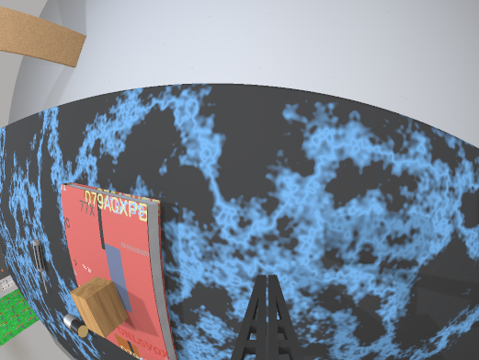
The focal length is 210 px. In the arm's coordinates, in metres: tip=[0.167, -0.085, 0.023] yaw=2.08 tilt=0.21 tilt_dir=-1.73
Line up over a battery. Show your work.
Battery: at (75, 326)
Spot straight below the gripper: (277, 246)
Offset right in the image ≈ -0.318 m
Offset up in the image ≈ -0.181 m
Image right, in the arm's axes = (cos(yaw), sin(yaw)) = (cos(2.08), sin(2.08)) = (-0.487, 0.873)
Image up, in the arm's axes = (-sin(yaw), cos(yaw)) = (-0.873, -0.487)
Move = offset right × image right + offset up × image up = -0.318 × (-0.487, 0.873) + (-0.181) × (-0.873, -0.487) = (0.313, -0.189) m
Goal = tip + move = (0.167, -0.085) + (0.313, -0.189) = (0.480, -0.274) m
Length of the move = √(0.313² + (-0.189)²) = 0.366 m
Lined up already (within 0.02 m)? 0.366 ≥ 0.02, so no
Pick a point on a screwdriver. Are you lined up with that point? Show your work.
Screwdriver: at (39, 257)
Spot straight below the gripper: (277, 246)
Offset right in the image ≈ -0.403 m
Offset up in the image ≈ -0.075 m
Image right, in the arm's axes = (cos(yaw), sin(yaw)) = (cos(2.08), sin(2.08)) = (-0.487, 0.873)
Image up, in the arm's axes = (-sin(yaw), cos(yaw)) = (-0.873, -0.487)
Move = offset right × image right + offset up × image up = -0.403 × (-0.487, 0.873) + (-0.075) × (-0.873, -0.487) = (0.262, -0.315) m
Goal = tip + move = (0.167, -0.085) + (0.262, -0.315) = (0.429, -0.400) m
Length of the move = √(0.262² + (-0.315)²) = 0.410 m
Lined up (within 0.02 m)? 0.410 ≥ 0.02, so no
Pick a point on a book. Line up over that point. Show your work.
Book: at (124, 261)
Spot straight below the gripper: (277, 246)
Offset right in the image ≈ -0.121 m
Offset up in the image ≈ -0.020 m
Image right, in the arm's axes = (cos(yaw), sin(yaw)) = (cos(2.08), sin(2.08)) = (-0.487, 0.873)
Image up, in the arm's axes = (-sin(yaw), cos(yaw)) = (-0.873, -0.487)
Move = offset right × image right + offset up × image up = -0.121 × (-0.487, 0.873) + (-0.020) × (-0.873, -0.487) = (0.076, -0.096) m
Goal = tip + move = (0.167, -0.085) + (0.076, -0.096) = (0.243, -0.181) m
Length of the move = √(0.076² + (-0.096)²) = 0.122 m
Lined up already (within 0.02 m)? 0.122 ≥ 0.02, so no
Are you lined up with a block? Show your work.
Block: at (99, 306)
Spot straight below the gripper: (277, 246)
Offset right in the image ≈ -0.145 m
Offset up in the image ≈ -0.059 m
Image right, in the arm's axes = (cos(yaw), sin(yaw)) = (cos(2.08), sin(2.08)) = (-0.487, 0.873)
Image up, in the arm's axes = (-sin(yaw), cos(yaw)) = (-0.873, -0.487)
Move = offset right × image right + offset up × image up = -0.145 × (-0.487, 0.873) + (-0.059) × (-0.873, -0.487) = (0.122, -0.098) m
Goal = tip + move = (0.167, -0.085) + (0.122, -0.098) = (0.289, -0.183) m
Length of the move = √(0.122² + (-0.098)²) = 0.156 m
Lined up (within 0.02 m)? 0.156 ≥ 0.02, so no
